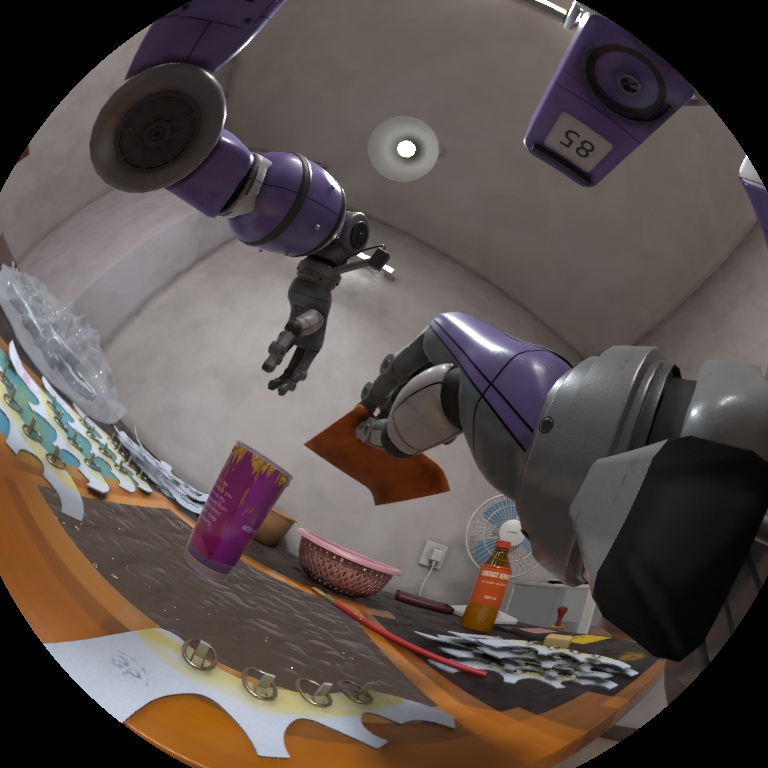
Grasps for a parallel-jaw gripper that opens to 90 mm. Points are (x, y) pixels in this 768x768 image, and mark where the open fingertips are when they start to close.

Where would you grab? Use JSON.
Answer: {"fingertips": [[225, 673], [295, 695]]}

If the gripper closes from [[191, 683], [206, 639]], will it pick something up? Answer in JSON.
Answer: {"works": true}

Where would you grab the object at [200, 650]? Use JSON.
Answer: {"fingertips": [[172, 643], [224, 672]]}

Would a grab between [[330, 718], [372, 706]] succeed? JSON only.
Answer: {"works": false, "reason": "misses"}

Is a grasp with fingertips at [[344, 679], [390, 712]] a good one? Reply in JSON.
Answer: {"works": true}

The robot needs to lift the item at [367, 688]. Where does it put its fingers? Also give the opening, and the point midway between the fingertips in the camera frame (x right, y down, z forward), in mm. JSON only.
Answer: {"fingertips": [[340, 699], [378, 691]], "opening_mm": 37, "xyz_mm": [-14, 193, 74]}

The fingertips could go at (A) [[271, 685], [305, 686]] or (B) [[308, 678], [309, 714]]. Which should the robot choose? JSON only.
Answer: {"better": "B", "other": "slips"}

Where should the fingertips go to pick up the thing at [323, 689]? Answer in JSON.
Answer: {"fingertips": [[304, 675], [328, 722]]}

